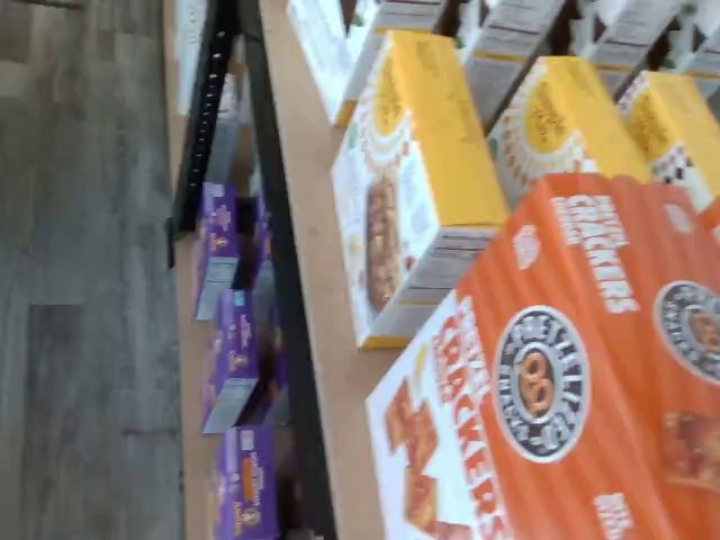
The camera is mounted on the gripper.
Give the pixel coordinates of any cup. not in frame
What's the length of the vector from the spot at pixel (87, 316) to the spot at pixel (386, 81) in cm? 91.5 cm
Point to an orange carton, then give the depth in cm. (540, 383), 24.7 cm
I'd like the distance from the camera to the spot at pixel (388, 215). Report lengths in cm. 40.0 cm
